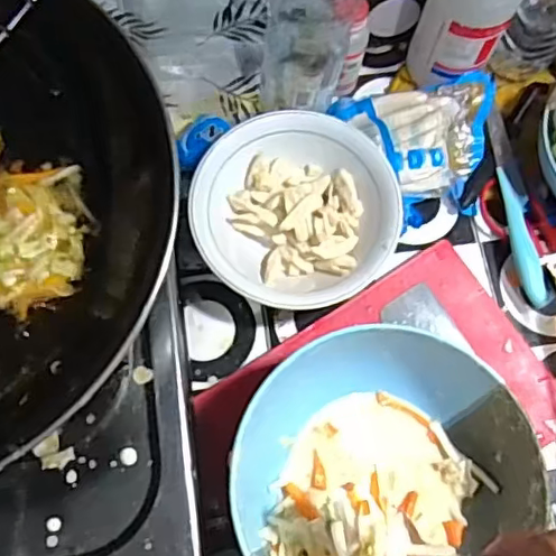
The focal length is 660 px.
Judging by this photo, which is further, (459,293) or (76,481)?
(459,293)

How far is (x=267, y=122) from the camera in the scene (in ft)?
1.821

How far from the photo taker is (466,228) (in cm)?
58.1

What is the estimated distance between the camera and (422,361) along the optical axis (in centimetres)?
47.6

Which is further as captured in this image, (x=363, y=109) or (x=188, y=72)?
(x=188, y=72)

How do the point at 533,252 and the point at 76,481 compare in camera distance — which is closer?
the point at 76,481

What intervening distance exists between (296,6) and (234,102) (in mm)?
139

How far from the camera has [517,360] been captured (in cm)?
53.8

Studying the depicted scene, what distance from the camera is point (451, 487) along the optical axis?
0.489m

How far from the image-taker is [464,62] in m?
0.554

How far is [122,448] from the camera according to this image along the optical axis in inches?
16.17

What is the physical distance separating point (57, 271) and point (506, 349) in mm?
356

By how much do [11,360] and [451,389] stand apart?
30.0 cm

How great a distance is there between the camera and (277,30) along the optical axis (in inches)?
19.91

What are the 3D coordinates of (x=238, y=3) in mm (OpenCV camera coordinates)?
(-34, -236, 557)

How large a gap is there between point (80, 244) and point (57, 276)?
0.024 meters

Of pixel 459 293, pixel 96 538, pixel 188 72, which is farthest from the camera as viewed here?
pixel 188 72

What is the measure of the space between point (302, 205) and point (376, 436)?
0.194 metres

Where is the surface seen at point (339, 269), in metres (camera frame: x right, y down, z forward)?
(0.049, -0.007, 0.530)

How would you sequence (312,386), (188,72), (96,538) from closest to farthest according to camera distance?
(96,538), (312,386), (188,72)

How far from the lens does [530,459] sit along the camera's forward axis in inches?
17.22

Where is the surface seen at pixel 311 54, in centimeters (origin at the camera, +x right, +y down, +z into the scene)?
(2.6, -17.8, 51.5)

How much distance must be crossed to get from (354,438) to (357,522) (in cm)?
10.5
